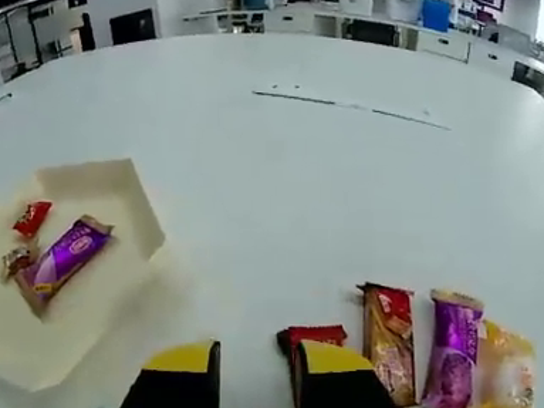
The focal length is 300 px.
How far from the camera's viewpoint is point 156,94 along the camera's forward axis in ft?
1.500

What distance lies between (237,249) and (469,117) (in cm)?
41.6

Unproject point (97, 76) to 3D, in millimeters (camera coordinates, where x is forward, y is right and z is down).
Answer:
(656, -465, -349)

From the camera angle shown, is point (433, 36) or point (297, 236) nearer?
point (297, 236)

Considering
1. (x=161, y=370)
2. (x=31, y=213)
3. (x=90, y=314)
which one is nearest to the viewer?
(x=161, y=370)

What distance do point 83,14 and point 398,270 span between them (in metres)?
3.914

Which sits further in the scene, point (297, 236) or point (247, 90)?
point (247, 90)

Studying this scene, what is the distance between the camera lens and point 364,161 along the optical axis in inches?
11.05

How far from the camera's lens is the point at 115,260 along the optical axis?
0.182 m

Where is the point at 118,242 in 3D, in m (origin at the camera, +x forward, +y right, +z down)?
(0.194, -0.110, 0.027)

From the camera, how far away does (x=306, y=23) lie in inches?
77.83

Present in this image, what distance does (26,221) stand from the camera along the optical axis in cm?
19.6

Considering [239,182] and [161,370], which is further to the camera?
[239,182]

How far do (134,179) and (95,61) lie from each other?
96.2 centimetres

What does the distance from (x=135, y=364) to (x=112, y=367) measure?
14 millimetres

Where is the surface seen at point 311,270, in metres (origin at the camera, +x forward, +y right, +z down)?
(0.185, 0.025, 0.042)

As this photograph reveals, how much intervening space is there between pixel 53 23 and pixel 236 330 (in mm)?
7129

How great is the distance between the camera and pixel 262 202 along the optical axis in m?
0.235

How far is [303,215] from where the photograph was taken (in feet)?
0.732

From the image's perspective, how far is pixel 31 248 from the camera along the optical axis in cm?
18.1

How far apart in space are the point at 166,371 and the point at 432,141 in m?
0.350

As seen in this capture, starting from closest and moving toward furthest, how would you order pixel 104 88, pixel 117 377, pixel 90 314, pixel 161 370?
1. pixel 161 370
2. pixel 117 377
3. pixel 90 314
4. pixel 104 88

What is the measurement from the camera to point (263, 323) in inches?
6.20
